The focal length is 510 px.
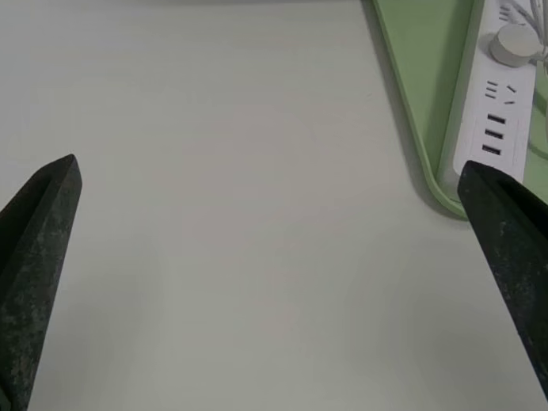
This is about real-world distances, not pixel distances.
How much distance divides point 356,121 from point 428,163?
0.06 m

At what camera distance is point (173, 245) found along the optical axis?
339 millimetres

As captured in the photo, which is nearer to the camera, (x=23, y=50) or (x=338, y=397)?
(x=338, y=397)

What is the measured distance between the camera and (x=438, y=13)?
457 millimetres

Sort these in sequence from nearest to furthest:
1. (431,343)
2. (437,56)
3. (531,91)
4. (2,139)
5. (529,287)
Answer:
(529,287)
(431,343)
(2,139)
(531,91)
(437,56)

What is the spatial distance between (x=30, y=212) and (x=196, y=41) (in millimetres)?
351

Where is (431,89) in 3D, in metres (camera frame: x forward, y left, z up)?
(0.418, -0.125, 0.093)

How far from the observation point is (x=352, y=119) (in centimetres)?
39.8

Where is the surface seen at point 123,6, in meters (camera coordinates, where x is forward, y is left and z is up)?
(0.428, 0.131, 0.172)

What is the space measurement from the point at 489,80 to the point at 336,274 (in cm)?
18.6

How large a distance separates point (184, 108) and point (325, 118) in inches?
4.28

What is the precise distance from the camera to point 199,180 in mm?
362

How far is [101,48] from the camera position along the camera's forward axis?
40.5 centimetres

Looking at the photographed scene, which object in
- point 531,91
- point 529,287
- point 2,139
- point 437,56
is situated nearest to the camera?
point 529,287

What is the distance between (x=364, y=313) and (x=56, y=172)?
258 millimetres

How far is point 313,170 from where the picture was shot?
0.38 metres

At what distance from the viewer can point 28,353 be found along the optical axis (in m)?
0.09

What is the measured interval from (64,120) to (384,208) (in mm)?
244

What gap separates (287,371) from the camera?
1.025 ft

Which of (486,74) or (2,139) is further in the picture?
(486,74)

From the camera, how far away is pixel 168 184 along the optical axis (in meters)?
0.36

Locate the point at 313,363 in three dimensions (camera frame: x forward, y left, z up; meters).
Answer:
(0.316, -0.023, -0.096)

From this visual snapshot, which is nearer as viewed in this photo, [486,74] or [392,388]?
[392,388]
